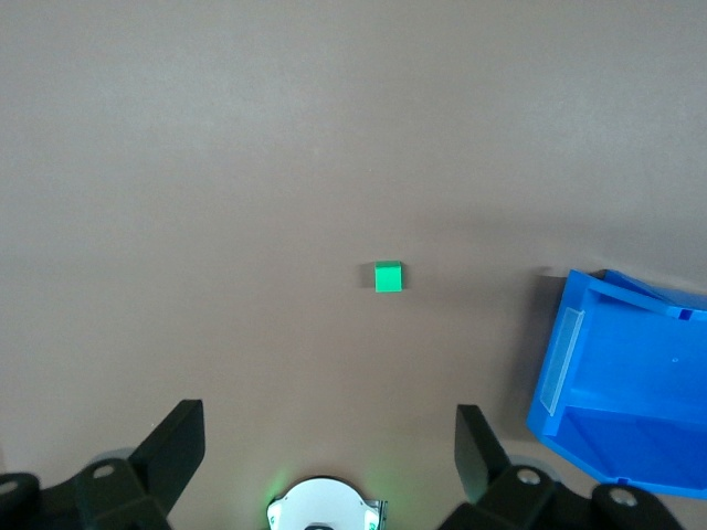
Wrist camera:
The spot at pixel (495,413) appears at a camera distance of 661 millimeters.
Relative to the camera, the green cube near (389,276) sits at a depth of 579 millimeters.
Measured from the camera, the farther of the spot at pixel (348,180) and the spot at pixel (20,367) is the spot at pixel (20,367).
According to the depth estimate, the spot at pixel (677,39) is 521 millimeters from the camera.
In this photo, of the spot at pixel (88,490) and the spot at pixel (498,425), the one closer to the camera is the spot at pixel (88,490).
